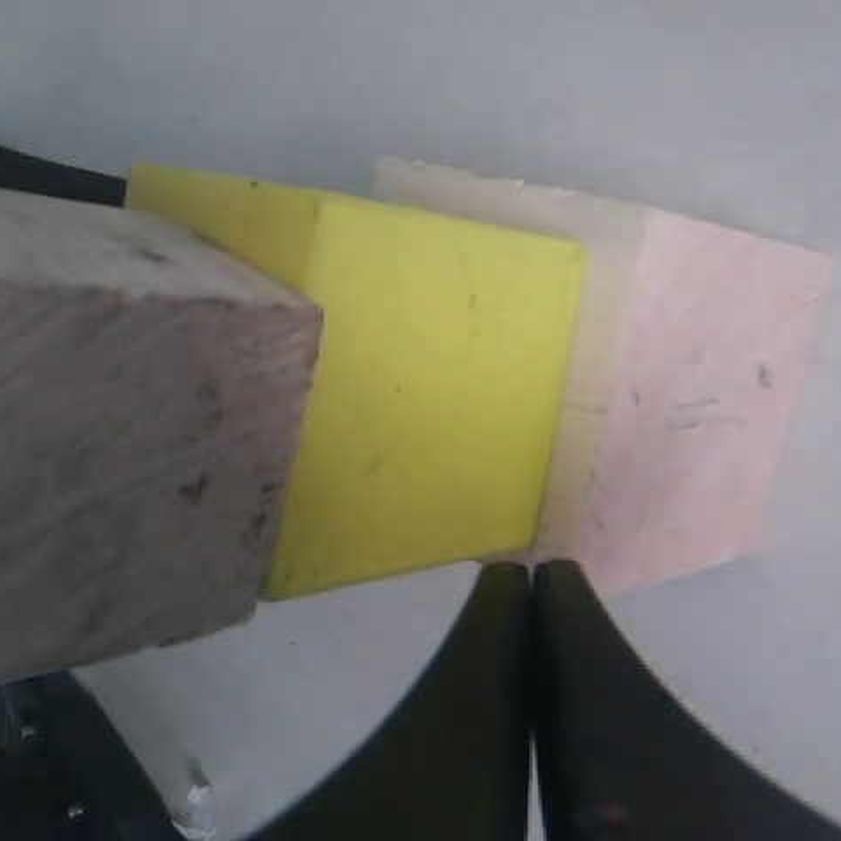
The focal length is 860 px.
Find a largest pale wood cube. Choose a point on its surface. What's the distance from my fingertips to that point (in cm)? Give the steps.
Where the fingertips would meet: at (532, 627), depth ≈ 12.0 cm
Largest pale wood cube: at (135, 367), depth ≈ 10.8 cm
Ahead = object depth − fingertip depth = 10.8 − 12.0 = -1.2 cm
Right of the fingertips ≈ -4.9 cm
Down from the fingertips ≈ -3.6 cm
Distance = √(ahead² + right² + down²) = √((-1.2)² + (-4.9)² + (-3.6)²) = 6.2 cm
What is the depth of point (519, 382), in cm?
15.6
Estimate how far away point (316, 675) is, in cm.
35.9
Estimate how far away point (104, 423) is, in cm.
10.6
